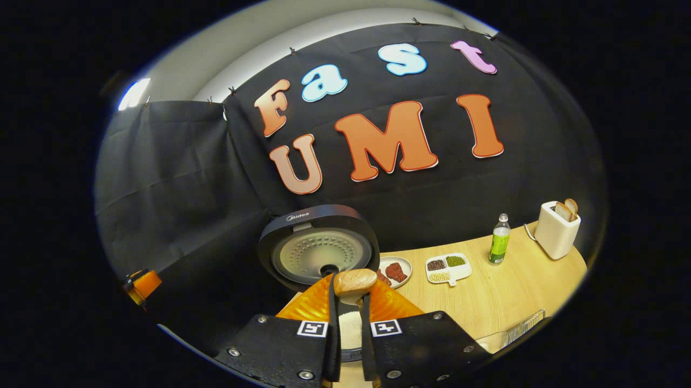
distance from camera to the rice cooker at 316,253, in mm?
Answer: roughly 326mm
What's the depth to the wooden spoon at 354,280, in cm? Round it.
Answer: roughly 11cm
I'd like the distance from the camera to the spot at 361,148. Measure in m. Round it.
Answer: roughly 0.68m
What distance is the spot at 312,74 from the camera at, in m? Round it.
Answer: roughly 0.62m
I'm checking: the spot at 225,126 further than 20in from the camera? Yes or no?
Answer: yes
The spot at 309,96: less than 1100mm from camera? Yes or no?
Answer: yes
